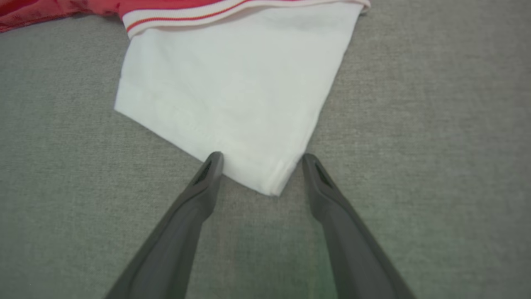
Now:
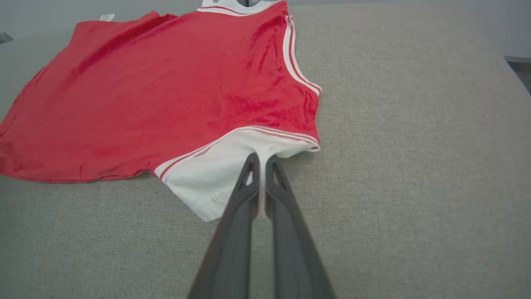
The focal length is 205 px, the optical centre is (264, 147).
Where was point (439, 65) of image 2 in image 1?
out of view
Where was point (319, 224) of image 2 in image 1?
[423, 125]
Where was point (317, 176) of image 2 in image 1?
[408, 52]
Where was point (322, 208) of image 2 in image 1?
[425, 99]
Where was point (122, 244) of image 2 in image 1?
[80, 175]
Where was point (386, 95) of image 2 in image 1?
out of view
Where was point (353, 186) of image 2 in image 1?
[474, 65]
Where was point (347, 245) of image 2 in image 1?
[482, 159]
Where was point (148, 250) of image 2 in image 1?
[120, 181]
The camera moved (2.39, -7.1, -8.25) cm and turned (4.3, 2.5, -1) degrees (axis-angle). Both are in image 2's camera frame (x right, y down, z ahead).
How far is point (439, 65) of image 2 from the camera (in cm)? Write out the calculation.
Match in image 1: out of view, so can't triangulate
Depth by eye ≈ 25.4 cm
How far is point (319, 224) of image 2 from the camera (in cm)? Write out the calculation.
Match in image 1: (423, 125)
Lens distortion: small
Without the rotation = (423, 125) rotated by (-4.3, -2.5, 1) degrees = (409, 144)
Shift in x = 409 - 319 = 90 px
Pixels from centre = 409 - 264 = 145 px
Depth = (focal length · move right - pixels from centre · move ahead) / shift = (205 · 2.39 - 145 · (-8.25)) / 90 = (489.95 - (-1196.25)) / 90 = 1686.2 / 90 = 18.7 cm
